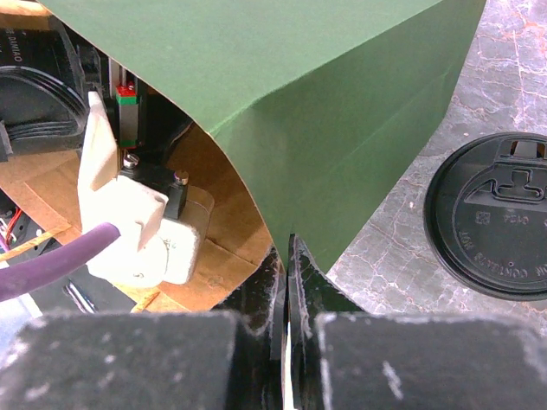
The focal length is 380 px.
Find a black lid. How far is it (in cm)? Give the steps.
Location: (522, 208)
Edge pixels: (521, 133), (521, 299)
Size in pixels = 299 - 133 = 166 px
Actual size: about 8.4 cm
Depth = focal length * actual size / size in pixels = 380 * 8.4 / 166 = 19.2 cm
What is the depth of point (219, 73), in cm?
10.0
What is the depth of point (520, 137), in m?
0.189
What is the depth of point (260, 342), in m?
0.042
